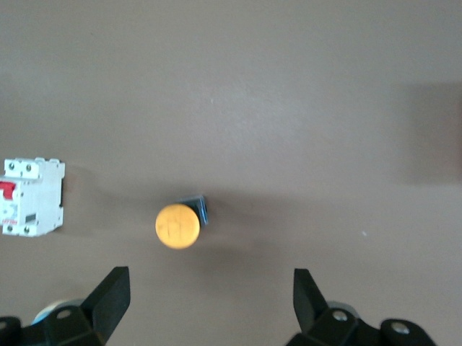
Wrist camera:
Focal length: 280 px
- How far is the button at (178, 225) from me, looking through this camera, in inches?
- 9.7 in.
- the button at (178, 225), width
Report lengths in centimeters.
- 4.0 cm.
